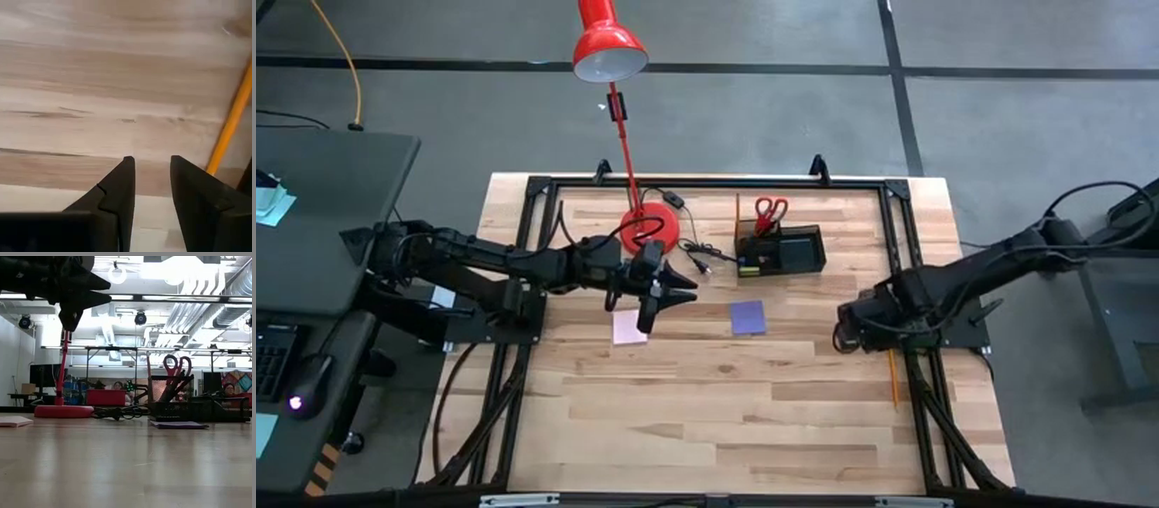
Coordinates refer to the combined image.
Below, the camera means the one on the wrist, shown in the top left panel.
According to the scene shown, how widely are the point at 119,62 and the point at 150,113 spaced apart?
0.043 meters

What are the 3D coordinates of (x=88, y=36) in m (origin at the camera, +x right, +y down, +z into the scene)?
(-0.023, -0.054, 0.138)

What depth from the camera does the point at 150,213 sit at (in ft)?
0.741

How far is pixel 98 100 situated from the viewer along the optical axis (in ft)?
0.529

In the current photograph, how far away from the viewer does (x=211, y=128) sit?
0.168m

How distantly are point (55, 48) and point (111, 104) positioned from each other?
0.170ft

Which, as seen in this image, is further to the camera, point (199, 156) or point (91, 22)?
point (199, 156)

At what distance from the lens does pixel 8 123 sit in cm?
17.6

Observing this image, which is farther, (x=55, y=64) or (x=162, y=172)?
(x=162, y=172)

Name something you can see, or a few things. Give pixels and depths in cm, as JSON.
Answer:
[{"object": "pencil", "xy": [241, 105], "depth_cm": 15.7}]

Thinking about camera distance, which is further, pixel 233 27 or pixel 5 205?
pixel 5 205

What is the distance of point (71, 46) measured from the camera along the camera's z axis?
0.466 feet

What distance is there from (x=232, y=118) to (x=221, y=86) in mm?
28

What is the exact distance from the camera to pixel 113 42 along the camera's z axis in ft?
0.457

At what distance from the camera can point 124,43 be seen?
139mm

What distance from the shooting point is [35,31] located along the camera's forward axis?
138mm

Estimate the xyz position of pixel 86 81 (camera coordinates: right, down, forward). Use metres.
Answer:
(-0.026, -0.030, 0.154)

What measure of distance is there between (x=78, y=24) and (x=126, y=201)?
11.0 centimetres
